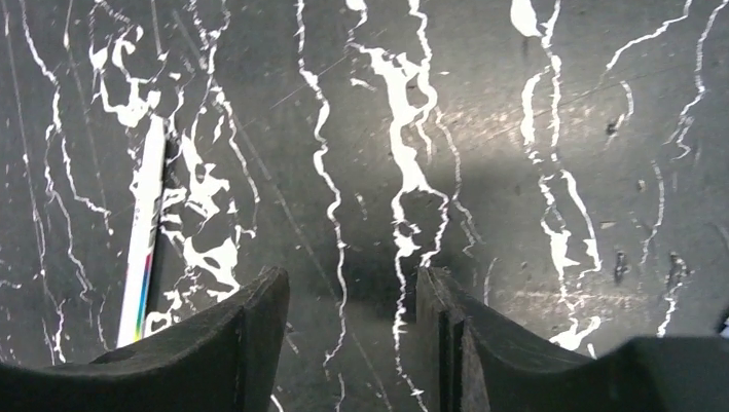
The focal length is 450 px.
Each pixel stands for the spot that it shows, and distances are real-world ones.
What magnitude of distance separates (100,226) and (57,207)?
0.026 metres

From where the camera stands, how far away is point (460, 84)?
0.187 metres

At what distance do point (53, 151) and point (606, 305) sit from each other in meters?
0.269

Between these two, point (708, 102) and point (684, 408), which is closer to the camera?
point (684, 408)

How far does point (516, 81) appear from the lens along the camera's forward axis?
0.598ft

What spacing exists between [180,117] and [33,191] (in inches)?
3.61

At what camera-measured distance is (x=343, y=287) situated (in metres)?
0.203

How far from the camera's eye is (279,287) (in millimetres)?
138

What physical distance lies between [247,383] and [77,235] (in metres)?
0.179

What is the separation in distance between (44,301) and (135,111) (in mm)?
113

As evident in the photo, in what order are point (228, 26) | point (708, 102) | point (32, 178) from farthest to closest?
point (32, 178), point (228, 26), point (708, 102)

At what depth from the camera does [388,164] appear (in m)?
0.195

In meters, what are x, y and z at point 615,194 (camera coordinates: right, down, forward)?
(0.102, -0.005, 0.178)

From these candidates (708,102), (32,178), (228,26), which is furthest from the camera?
(32,178)

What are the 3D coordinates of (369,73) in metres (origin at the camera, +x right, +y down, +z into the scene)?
(0.002, -0.057, 0.193)

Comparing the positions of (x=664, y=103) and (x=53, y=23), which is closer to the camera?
(x=664, y=103)

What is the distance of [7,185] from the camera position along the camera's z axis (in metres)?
0.233

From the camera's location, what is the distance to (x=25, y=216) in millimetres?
232

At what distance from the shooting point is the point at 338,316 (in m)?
0.204

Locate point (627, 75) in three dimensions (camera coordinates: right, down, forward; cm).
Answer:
(10.4, -5.1, 17.4)

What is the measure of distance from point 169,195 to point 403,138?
0.115 metres

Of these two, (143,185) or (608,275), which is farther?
(143,185)

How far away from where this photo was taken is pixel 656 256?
0.177 m
